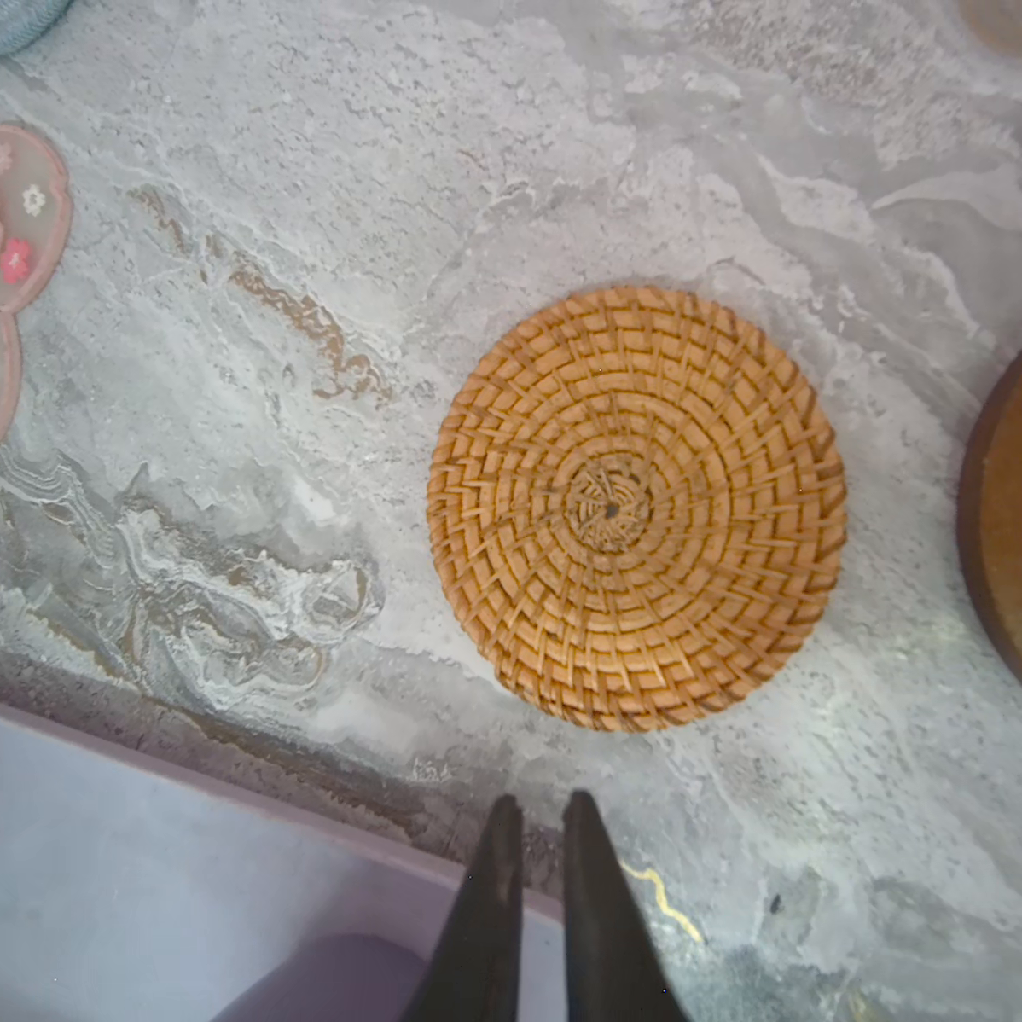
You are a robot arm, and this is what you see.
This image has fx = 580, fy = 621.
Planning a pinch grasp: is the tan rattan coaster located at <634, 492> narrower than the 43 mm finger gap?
no
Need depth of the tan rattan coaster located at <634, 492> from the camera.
about 150 mm
